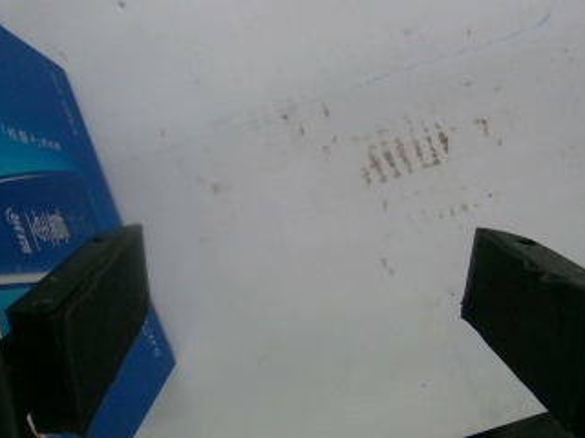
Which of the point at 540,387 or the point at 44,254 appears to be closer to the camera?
the point at 540,387

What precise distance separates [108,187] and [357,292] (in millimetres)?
213

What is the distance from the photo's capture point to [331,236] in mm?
316

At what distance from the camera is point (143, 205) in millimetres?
302

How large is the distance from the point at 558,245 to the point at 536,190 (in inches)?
1.90

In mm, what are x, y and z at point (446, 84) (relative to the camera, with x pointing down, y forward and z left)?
(-104, 314, -119)

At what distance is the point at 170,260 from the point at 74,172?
9.9 centimetres

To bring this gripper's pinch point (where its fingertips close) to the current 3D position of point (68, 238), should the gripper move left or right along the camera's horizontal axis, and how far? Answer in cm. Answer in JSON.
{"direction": "left", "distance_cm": 12.5}

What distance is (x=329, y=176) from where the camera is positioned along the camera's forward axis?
0.31 metres

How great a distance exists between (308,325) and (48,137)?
22.7 centimetres

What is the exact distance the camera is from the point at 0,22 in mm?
284

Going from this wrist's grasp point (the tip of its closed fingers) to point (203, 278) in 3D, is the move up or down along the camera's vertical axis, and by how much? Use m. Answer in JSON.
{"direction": "down", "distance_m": 0.039}

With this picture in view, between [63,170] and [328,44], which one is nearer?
[63,170]

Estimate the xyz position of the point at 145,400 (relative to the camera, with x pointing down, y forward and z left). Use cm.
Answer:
(11.4, 24.2, 9.3)

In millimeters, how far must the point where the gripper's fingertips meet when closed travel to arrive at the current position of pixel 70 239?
160

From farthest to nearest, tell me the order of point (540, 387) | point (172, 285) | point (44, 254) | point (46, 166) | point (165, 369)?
point (172, 285), point (165, 369), point (46, 166), point (44, 254), point (540, 387)

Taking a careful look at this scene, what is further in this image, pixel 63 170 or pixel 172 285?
pixel 172 285

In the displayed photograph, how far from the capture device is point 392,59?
0.31 meters

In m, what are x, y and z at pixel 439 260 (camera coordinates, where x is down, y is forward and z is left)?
(0.033, 0.324, -0.116)

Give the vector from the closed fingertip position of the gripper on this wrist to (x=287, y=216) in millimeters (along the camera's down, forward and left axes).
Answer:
(-10, 198, 6)

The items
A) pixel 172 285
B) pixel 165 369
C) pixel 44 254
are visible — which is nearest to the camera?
pixel 44 254

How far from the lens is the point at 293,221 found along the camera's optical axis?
31.2cm

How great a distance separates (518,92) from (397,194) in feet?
0.40

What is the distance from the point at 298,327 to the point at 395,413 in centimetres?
10.9

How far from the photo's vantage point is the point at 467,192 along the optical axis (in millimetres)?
321

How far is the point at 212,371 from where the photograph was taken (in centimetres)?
31.7

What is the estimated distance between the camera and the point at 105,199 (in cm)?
28.3
